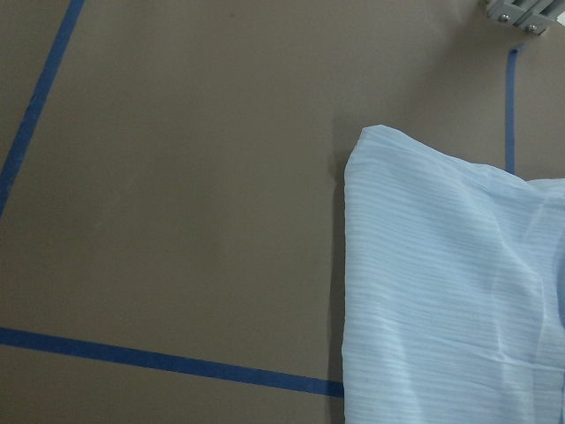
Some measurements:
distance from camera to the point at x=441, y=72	385 mm
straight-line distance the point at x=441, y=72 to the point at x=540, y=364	266 mm
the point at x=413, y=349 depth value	304 mm
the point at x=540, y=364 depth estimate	329 mm
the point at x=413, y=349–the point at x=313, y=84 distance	227 mm
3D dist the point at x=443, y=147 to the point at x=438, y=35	118 mm
